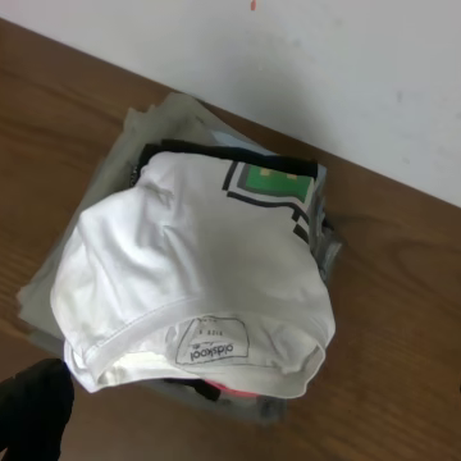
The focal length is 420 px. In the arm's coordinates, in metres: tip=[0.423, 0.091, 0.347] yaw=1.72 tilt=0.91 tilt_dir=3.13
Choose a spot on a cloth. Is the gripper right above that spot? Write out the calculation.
Cloth: at (191, 296)
Spot straight below the gripper: (193, 412)
Offset right in the image ≈ -0.015 m
Offset up in the image ≈ 0.082 m
Image right, in the arm's axes = (cos(yaw), sin(yaw)) = (cos(1.72), sin(1.72)) = (-0.149, 0.989)
Image up, in the arm's axes = (-sin(yaw), cos(yaw)) = (-0.989, -0.149)
Move = offset right * image right + offset up * image up = -0.015 * (-0.149, 0.989) + 0.082 * (-0.989, -0.149) = (-0.079, -0.027) m
Goal = tip + move = (0.423, 0.091) + (-0.079, -0.027) = (0.344, 0.064) m
Length of the move = sqrt((-0.079)^2 + (-0.027)^2) = 0.083 m
Lined up (within 0.02 m)? 0.083 >= 0.02, so no
